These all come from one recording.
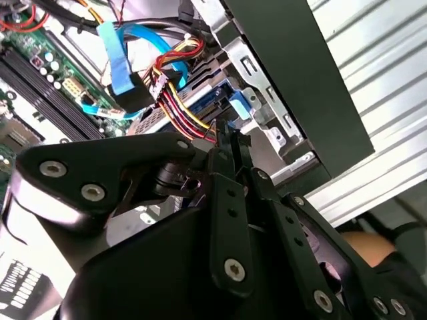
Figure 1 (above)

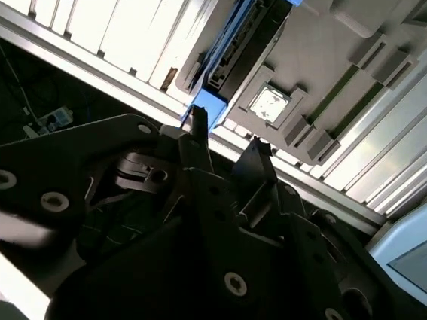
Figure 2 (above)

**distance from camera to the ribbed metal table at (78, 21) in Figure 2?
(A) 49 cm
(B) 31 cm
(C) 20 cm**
(B)

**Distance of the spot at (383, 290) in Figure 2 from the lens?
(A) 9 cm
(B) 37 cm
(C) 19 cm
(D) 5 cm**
(A)

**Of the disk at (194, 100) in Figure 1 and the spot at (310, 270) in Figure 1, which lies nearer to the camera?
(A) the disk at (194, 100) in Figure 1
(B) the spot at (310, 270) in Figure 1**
(B)

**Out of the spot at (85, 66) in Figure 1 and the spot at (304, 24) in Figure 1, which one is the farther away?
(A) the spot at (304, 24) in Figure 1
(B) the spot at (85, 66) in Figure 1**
(B)

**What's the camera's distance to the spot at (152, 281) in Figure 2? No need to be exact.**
6 cm

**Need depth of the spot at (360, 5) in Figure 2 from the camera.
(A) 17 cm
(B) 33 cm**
(A)

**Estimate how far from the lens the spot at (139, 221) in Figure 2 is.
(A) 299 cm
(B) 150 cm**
(B)

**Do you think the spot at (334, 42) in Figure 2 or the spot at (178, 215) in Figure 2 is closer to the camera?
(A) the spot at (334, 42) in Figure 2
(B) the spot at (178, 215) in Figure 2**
(B)

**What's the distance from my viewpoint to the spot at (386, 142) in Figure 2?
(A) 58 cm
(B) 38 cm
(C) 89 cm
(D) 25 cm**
(B)

